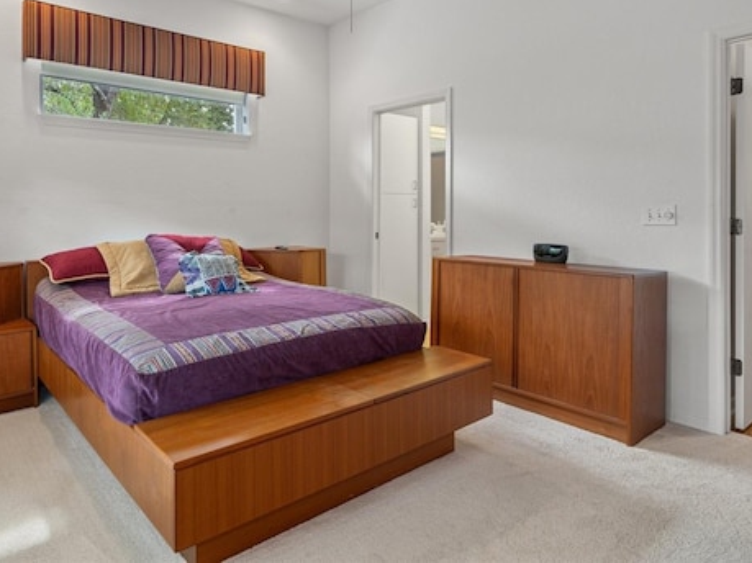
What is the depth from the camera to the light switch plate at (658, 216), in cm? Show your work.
Opposite edges: (643, 215), (677, 215)
Real size across the view ~ 19.0 cm
Apparent size = 677 - 643 = 34 px
Focal length ~ 520 px
Distance = focal length * real size / apparent size = 520 * 19.0 / 34 = 290.6 cm
